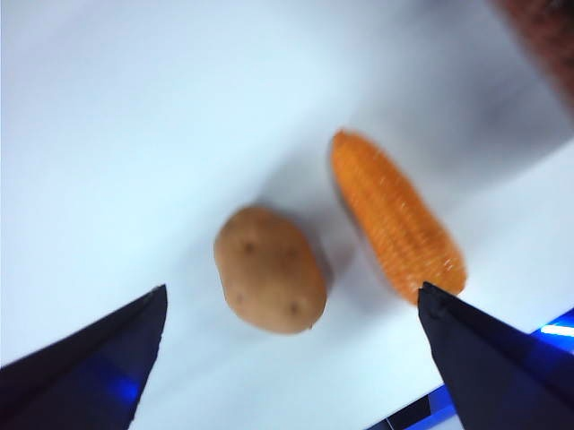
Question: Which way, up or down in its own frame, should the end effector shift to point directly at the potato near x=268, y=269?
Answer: Down.

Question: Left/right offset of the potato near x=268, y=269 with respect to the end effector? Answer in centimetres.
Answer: Left by 1.5 centimetres.

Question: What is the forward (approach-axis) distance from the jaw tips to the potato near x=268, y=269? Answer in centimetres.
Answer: Roughly 10.5 centimetres.

